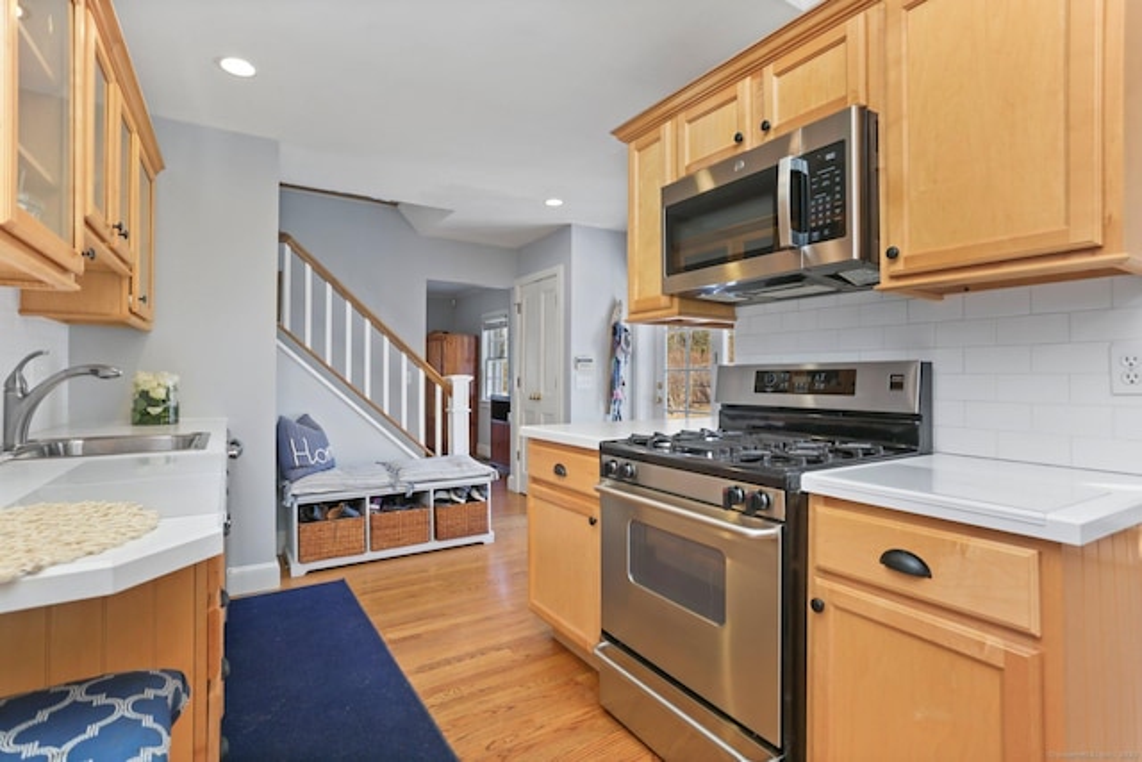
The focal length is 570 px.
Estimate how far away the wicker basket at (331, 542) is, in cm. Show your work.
Endpoints: (297, 543), (365, 536)
Real size ≈ 40.2 cm
Size in pixels = √((365 − 297)² + (543 − 536)²) = 68 px
Depth = focal length × real size ÷ size in pixels = 570 × 40.2 ÷ 68 = 337.0 cm
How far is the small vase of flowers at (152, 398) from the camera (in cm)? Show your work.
Endpoints: (155, 371), (155, 425)
Real size ≈ 24.8 cm
Size in pixels = 425 − 371 = 54 px
Depth = focal length × real size ÷ size in pixels = 570 × 24.8 ÷ 54 = 261.8 cm
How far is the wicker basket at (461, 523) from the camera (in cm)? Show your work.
Endpoints: (433, 523), (489, 518)
Real size ≈ 36.9 cm
Size in pixels = √((489 − 433)² + (523 − 518)²) = 56 px
Depth = focal length × real size ÷ size in pixels = 570 × 36.9 ÷ 56 = 375.6 cm
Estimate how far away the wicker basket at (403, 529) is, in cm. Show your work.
Endpoints: (370, 531), (430, 526)
Real size ≈ 38.3 cm
Size in pixels = √((430 − 370)² + (531 − 526)²) = 60 px
Depth = focal length × real size ÷ size in pixels = 570 × 38.3 ÷ 60 = 363.9 cm
